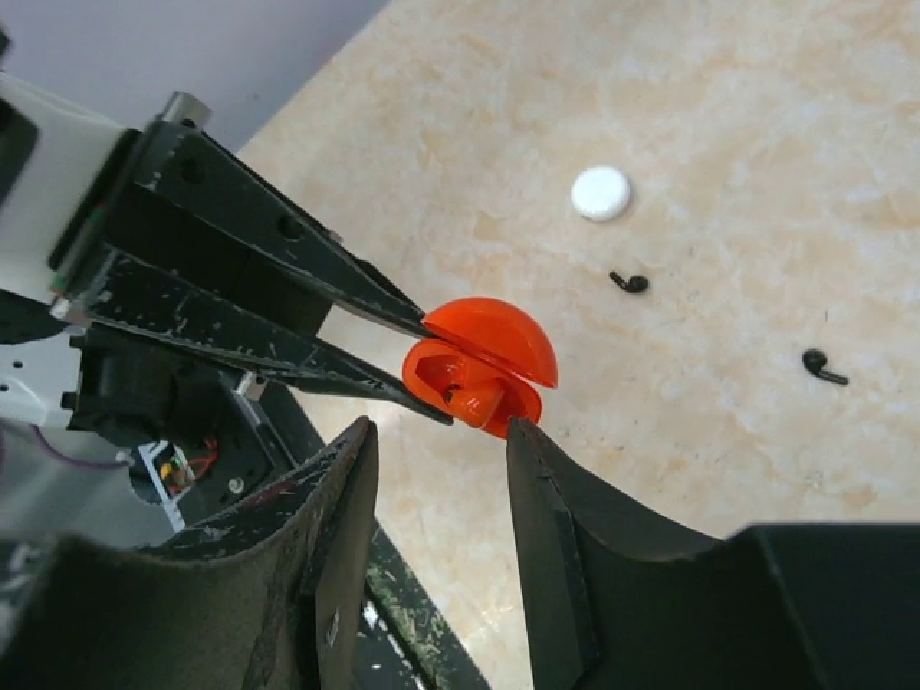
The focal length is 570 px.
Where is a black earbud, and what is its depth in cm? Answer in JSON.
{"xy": [812, 358], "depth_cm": 39.1}
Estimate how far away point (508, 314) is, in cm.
17.1
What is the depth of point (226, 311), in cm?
17.7
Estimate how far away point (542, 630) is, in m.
0.09
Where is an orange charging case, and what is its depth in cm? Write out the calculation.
Location: (470, 370)
Edge pixels: (456, 417), (513, 306)
Size in pixels = √((513 − 456)² + (417 − 306)²) = 125 px
True size ≈ 3.9 cm
Depth = focal length × true size / size in pixels = 570 × 3.9 / 125 = 17.8 cm
